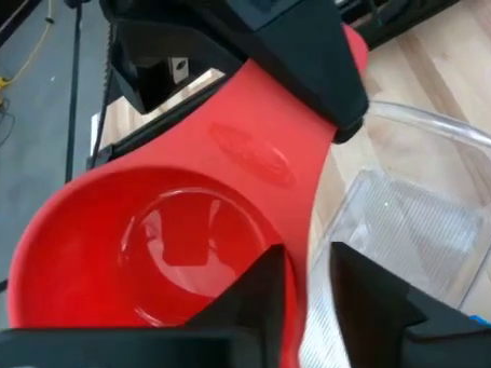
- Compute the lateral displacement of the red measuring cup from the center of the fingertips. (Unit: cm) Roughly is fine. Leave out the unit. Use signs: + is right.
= -6
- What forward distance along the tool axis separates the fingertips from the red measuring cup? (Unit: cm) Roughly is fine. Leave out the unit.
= 3
